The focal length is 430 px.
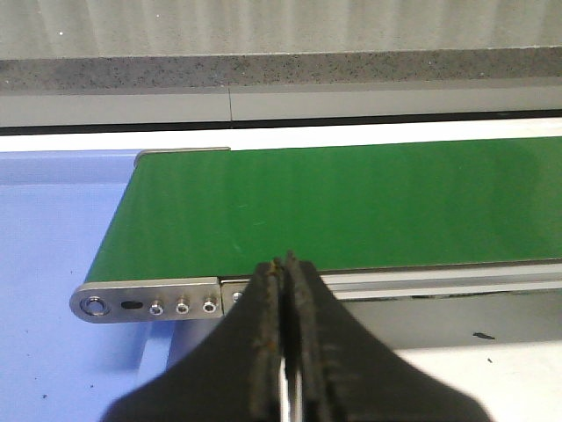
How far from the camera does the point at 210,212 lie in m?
0.295

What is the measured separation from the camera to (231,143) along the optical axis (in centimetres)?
52.3

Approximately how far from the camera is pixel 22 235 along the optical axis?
380 mm

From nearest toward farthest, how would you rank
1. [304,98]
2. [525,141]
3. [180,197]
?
[180,197], [525,141], [304,98]

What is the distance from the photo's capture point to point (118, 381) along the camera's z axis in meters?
0.265

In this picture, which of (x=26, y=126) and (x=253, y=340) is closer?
(x=253, y=340)

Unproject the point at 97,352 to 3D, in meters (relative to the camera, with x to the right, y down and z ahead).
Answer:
(-0.120, 0.105, 0.282)

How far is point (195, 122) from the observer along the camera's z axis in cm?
56.5

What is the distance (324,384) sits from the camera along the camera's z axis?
2.57 inches

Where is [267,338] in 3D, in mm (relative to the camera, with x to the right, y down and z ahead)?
(-3, 27, 80)

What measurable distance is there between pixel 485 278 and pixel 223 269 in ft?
0.501

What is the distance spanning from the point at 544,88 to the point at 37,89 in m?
0.634

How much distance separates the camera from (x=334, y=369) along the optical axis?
0.068 meters

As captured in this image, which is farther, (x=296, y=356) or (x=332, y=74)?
(x=332, y=74)

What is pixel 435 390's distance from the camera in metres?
0.062

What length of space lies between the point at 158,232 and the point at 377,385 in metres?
0.233

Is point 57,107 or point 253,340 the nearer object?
point 253,340

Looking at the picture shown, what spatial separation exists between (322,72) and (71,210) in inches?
12.48

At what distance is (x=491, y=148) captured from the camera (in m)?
0.362

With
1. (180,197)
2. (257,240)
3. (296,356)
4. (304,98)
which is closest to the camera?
(296,356)

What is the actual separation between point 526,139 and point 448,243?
17.2 cm

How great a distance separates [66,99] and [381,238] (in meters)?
0.444

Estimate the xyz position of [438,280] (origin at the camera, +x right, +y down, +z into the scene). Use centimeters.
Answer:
(9.0, 5.1, 24.9)
